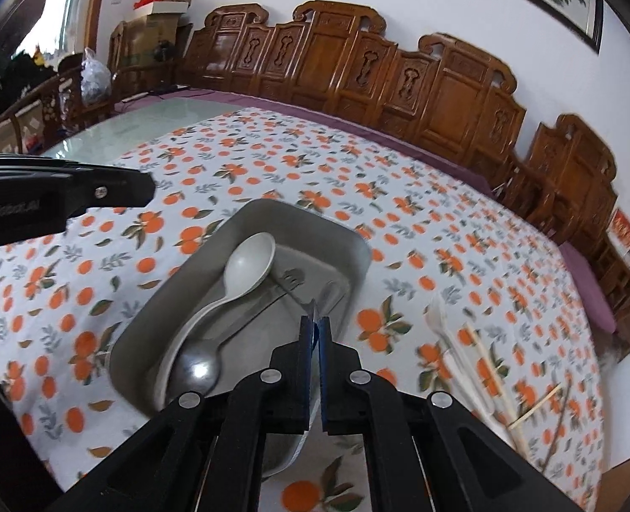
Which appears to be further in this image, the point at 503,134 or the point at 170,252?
the point at 503,134

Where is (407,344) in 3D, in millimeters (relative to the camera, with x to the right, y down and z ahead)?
(87, 82, 222)

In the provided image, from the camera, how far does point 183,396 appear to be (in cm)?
6.5

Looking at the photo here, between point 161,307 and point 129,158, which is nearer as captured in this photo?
point 161,307

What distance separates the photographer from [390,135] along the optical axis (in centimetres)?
112.2

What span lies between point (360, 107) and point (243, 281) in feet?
4.004

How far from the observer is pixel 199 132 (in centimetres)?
48.2

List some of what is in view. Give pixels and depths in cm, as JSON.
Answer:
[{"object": "metal spoon", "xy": [200, 367], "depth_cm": 16.8}]

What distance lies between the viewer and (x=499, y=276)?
1.085 feet

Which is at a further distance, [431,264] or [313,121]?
[313,121]

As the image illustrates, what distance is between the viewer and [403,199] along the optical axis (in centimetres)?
42.2

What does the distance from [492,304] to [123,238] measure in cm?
46.5

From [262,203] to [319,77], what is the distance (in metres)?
1.260

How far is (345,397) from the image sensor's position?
0.074 m

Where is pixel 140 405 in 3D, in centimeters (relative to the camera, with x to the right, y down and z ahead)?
(-11.5, 9.8, 12.2)

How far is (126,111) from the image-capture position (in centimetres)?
95.3

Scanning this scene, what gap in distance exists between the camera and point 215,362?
0.175 meters

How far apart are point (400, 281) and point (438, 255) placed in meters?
0.094
